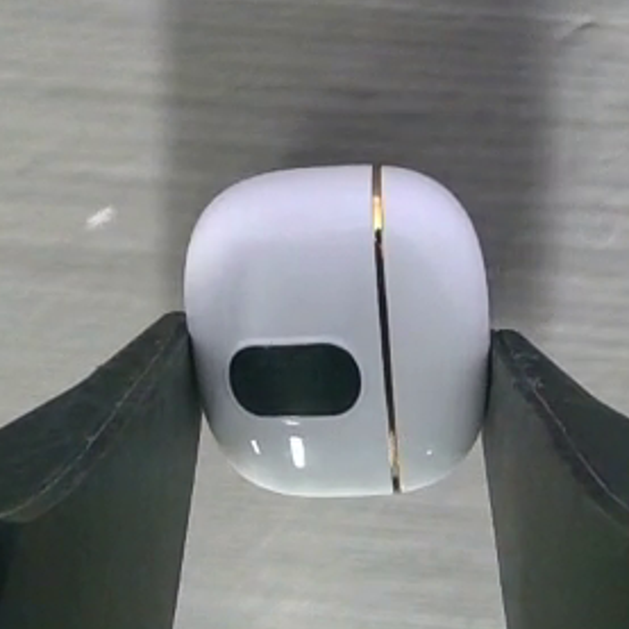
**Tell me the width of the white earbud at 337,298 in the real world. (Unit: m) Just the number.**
0.043

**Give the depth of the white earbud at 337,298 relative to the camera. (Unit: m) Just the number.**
0.123

